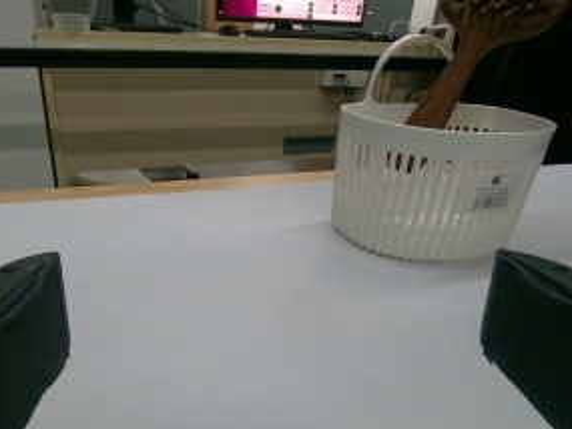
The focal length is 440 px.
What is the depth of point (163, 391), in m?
0.207
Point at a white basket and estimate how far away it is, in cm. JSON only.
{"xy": [428, 209], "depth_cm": 30.7}
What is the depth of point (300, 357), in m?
0.232
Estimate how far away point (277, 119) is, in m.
1.560
